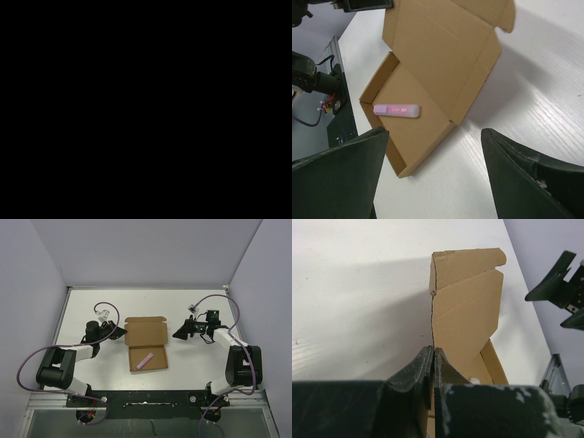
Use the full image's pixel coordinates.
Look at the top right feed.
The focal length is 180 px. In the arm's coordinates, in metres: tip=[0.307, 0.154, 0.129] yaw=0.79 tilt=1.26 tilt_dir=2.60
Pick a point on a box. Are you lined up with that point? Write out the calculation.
Box: at (429, 68)
Spot straight below the gripper: (488, 144)
Gap right in the image: about -0.061 m
Gap up in the image: about 0.111 m
Image right, in the arm's axes = (cos(yaw), sin(yaw)) = (cos(0.79), sin(0.79)) = (0.704, 0.710)
Image up, in the arm's axes = (-sin(yaw), cos(yaw)) = (-0.710, 0.704)
Move = gap right * image right + gap up * image up = -0.061 * (0.704, 0.710) + 0.111 * (-0.710, 0.704) = (-0.122, 0.035) m
Target = tip + move = (0.307, 0.154) + (-0.122, 0.035) = (0.185, 0.189) m
Length of the move = sqrt((-0.122)^2 + 0.035^2) = 0.127 m
Lined up (within 0.02 m)? 0.127 >= 0.02, so no
